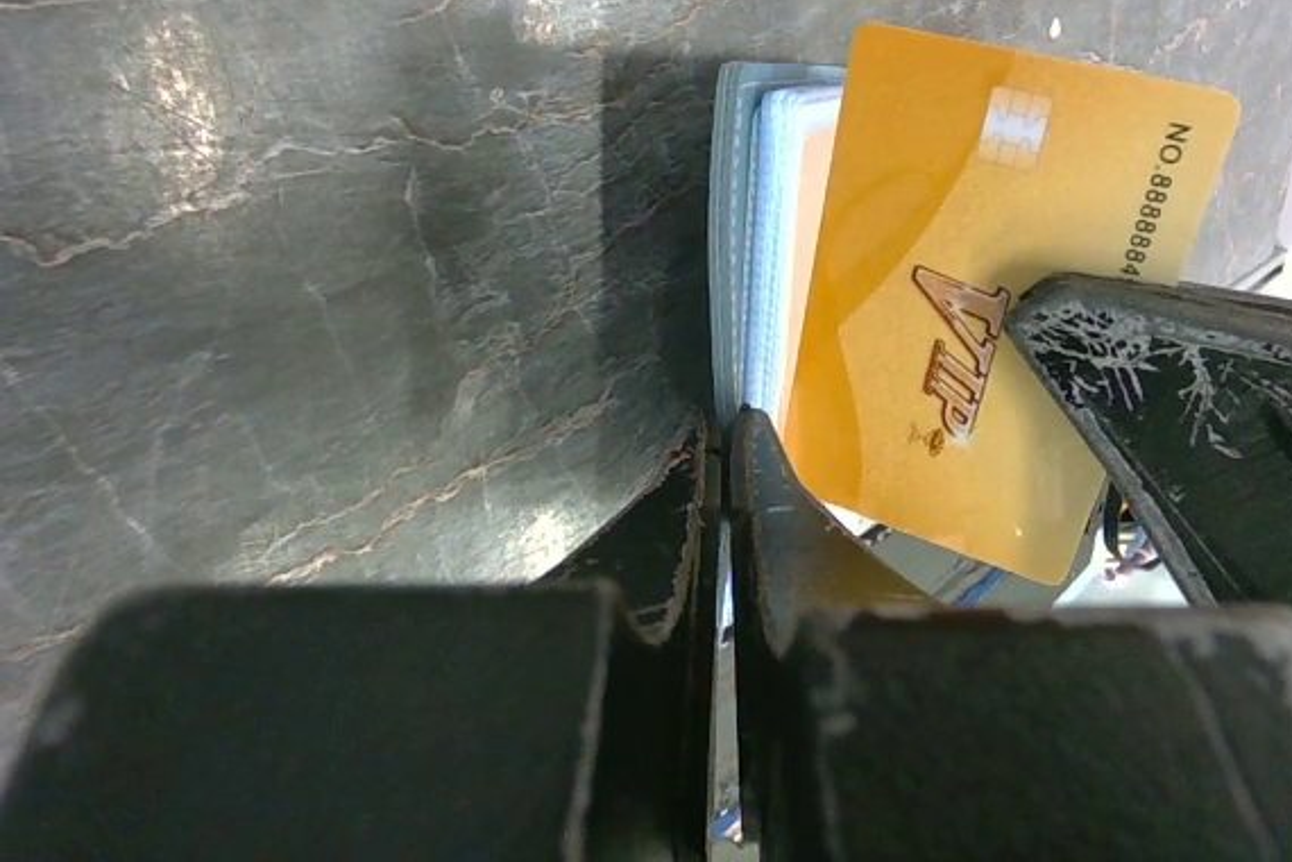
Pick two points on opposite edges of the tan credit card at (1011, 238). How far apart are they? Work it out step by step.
True size ≈ 8.2 cm
Opposite edges: (947, 545), (1050, 59)
Size in the image = √((1050 − 947)² + (545 − 59)²) = 497 px
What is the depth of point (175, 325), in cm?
11.3
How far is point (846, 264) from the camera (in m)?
0.147
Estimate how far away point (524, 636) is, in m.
0.033
